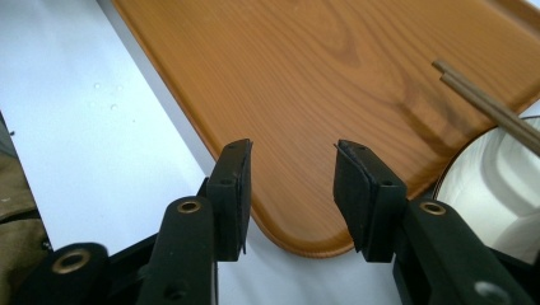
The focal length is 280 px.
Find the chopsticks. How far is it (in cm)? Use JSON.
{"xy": [490, 104], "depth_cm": 14.3}
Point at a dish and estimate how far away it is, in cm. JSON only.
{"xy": [497, 178], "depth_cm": 15.3}
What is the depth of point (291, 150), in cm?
16.4
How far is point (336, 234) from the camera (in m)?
0.143
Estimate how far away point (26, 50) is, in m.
0.191
